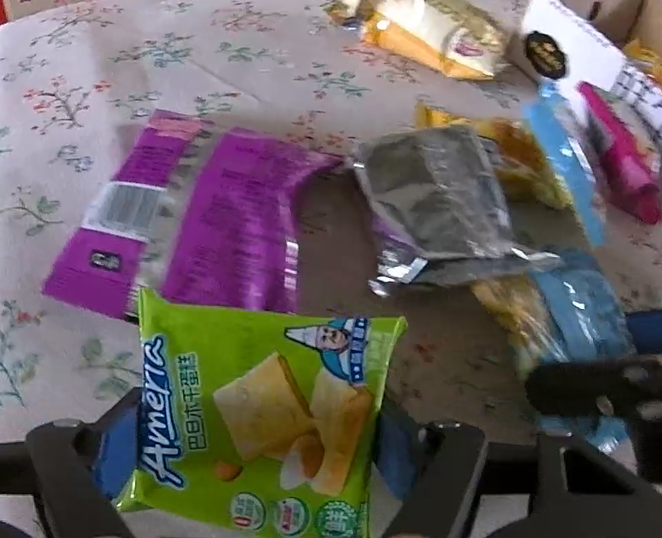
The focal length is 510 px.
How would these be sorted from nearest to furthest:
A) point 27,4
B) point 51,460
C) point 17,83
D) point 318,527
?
point 51,460
point 318,527
point 17,83
point 27,4

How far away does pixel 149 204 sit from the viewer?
0.572ft

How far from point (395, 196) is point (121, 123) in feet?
0.46

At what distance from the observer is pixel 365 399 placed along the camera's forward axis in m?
0.13

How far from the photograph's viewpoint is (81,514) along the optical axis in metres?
0.06

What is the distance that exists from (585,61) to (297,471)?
30.5 cm

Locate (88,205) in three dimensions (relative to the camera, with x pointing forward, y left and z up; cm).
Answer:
(20.5, 10.5, 2.8)

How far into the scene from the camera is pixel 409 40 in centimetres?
30.0

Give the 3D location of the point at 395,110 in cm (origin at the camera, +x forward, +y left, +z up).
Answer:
(28.0, -3.8, 8.9)

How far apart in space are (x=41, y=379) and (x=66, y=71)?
196 millimetres

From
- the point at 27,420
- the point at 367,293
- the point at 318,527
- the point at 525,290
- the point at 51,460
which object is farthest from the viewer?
the point at 367,293

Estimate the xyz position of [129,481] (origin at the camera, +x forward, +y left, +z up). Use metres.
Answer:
(0.118, 0.051, -0.056)

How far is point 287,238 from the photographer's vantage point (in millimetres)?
181

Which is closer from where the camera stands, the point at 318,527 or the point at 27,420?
the point at 318,527

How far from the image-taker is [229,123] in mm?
250

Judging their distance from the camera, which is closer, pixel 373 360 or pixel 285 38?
pixel 373 360

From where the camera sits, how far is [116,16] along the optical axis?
1.014 feet

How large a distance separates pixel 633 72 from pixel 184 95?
268 millimetres

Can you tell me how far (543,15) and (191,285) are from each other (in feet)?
0.97

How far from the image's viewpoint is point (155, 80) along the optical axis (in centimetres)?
26.7

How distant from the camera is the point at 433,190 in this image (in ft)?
0.66

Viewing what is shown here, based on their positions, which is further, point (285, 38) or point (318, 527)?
point (285, 38)

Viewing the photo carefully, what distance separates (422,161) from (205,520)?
16.0cm
